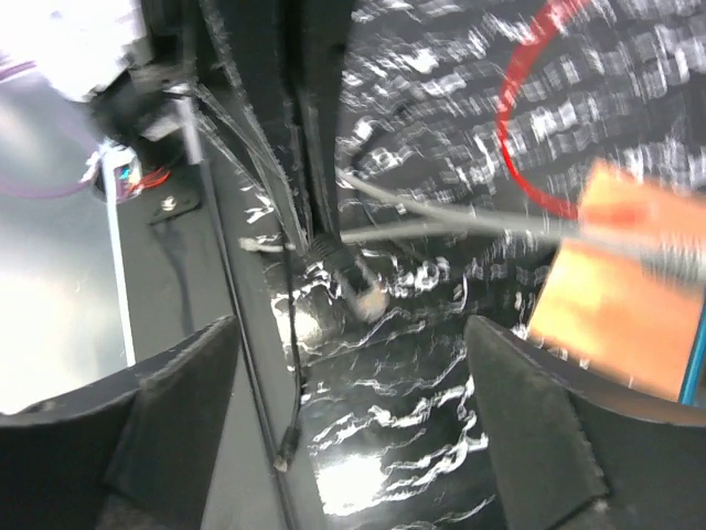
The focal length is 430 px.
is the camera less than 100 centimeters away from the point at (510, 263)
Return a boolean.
True
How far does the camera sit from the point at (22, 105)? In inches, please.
25.6 inches.
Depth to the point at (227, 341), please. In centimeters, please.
13.3 centimeters.
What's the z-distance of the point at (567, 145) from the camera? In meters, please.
0.532 meters.
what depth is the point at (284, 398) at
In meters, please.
0.454 meters.
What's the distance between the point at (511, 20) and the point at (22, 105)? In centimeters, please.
74.1 centimeters.
